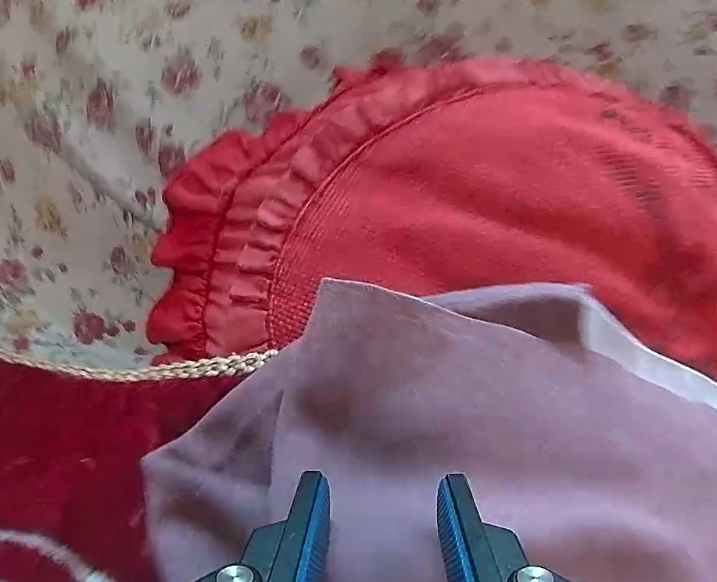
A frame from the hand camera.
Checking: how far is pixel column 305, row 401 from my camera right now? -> 5.3 in.
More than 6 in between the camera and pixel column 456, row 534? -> Nope.
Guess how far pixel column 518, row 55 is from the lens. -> 11.4 in.
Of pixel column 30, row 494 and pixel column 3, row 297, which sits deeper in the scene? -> Pixel column 3, row 297.
